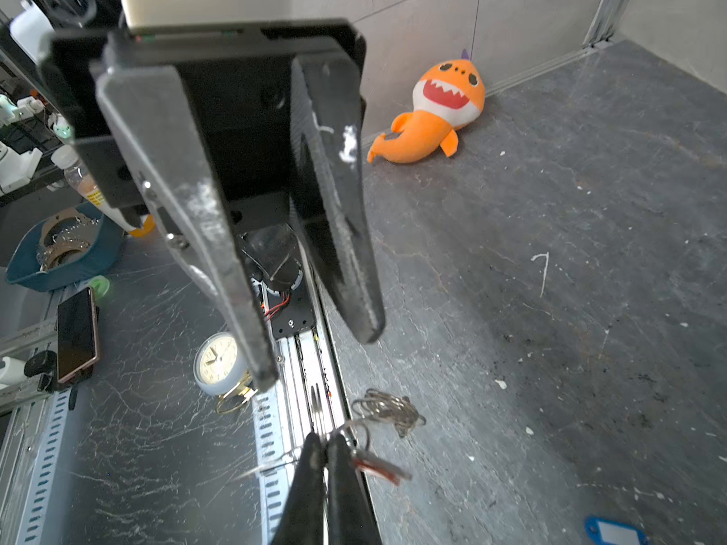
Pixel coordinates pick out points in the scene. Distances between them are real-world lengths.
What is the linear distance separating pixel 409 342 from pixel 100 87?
1.356 ft

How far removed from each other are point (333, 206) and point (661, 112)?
721 mm

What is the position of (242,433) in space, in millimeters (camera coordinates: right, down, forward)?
(-169, 209, 407)

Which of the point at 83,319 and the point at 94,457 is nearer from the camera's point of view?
the point at 94,457

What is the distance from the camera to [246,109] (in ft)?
0.331

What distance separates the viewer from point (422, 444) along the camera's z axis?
0.380 metres

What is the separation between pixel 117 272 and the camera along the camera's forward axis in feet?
1.929

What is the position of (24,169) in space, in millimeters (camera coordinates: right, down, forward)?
(-1038, -298, 817)

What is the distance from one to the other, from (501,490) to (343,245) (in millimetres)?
383

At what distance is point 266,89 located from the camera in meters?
0.100

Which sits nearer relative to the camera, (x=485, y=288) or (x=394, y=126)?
(x=485, y=288)

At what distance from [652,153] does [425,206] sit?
342 millimetres

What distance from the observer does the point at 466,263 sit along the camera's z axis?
0.485 metres

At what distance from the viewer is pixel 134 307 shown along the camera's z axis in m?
0.539

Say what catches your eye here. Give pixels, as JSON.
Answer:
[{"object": "red key", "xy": [378, 464]}]

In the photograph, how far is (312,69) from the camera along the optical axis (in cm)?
9.6

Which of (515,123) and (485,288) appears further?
(515,123)

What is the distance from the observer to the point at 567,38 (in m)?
0.721
